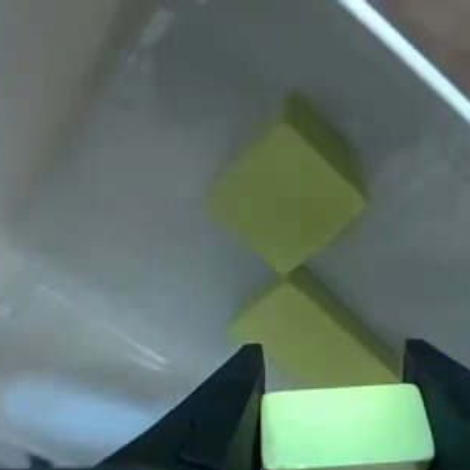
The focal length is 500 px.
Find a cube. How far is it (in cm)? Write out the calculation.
Position in the image: (315, 339)
Opposite edges: (295, 373), (349, 315)
Size in the image = sqrt((349 - 295)^2 + (373 - 315)^2) = 79 px
Actual size ≈ 2.9 cm
Distance from the camera = focal length * actual size / size in the image = 500 * 2.9 / 79 = 18.4 cm
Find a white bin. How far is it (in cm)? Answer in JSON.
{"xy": [23, 325], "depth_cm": 17.6}
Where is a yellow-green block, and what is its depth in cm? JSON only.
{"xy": [345, 433], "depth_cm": 8.4}
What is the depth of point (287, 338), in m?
0.174
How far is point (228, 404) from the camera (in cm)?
7.7
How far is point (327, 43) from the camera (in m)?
0.136
